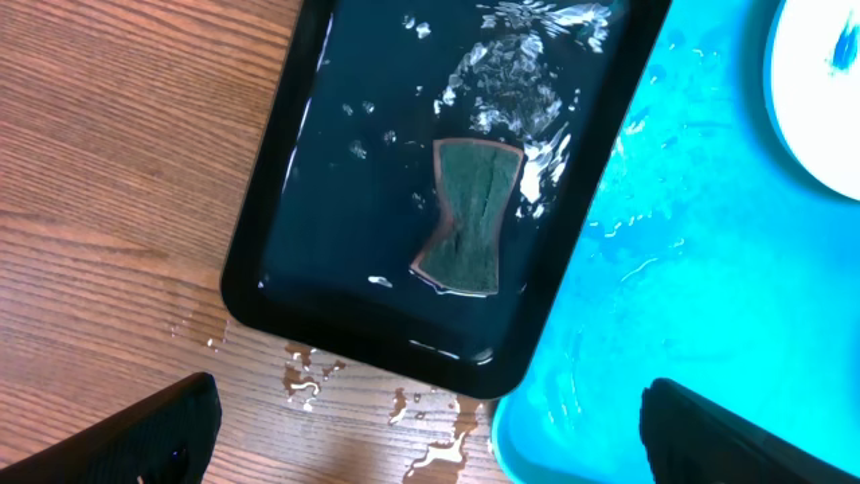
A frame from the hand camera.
**Question:** To get rid of the part of the blue plate at (708,300) with a single half-width crop, which side should I cut away, right or left?
**Answer:** right

**Question:** Starting from the middle of the photo, should the arm slide left or right to touch the blue plate at (708,300)?
**Answer:** right

